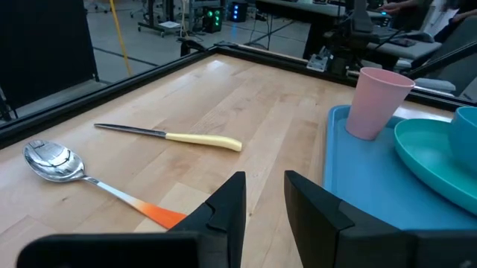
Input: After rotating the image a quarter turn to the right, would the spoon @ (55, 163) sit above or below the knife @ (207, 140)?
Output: Above
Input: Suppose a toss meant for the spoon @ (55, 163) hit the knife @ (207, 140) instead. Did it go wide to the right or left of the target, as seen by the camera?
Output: Right
